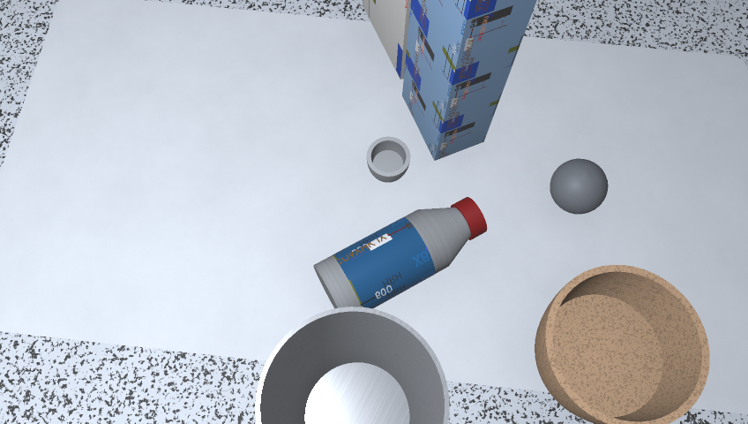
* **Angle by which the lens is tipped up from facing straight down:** 20°
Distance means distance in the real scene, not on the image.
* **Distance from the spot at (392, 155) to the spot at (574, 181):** 14.4 cm
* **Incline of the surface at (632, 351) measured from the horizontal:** 0°
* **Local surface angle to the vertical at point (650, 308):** 8°
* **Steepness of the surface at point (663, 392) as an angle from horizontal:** 82°
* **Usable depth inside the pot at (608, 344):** 4.9 cm
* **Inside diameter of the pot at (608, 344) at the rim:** 9.8 cm
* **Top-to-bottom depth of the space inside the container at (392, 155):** 1.5 cm
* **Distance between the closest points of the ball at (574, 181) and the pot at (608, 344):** 5.1 cm
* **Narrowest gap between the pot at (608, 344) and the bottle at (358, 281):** 6.8 cm
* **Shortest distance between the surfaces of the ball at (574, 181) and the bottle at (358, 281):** 6.1 cm
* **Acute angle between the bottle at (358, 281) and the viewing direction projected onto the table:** 59°
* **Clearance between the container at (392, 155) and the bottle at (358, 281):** 3.6 cm
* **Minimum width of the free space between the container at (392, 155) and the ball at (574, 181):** 11.0 cm
